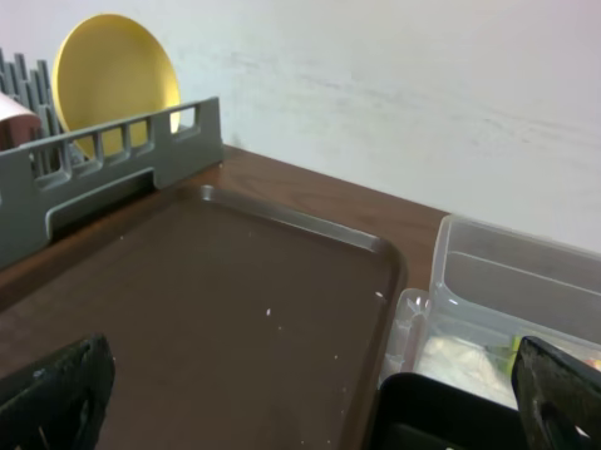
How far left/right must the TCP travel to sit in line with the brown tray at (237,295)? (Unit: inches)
Left 2.6 inches.
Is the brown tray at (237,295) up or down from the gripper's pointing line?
Down.
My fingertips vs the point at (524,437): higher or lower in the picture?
Higher.
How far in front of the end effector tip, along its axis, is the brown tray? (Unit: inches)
9.5 inches.
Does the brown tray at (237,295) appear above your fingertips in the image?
Yes.
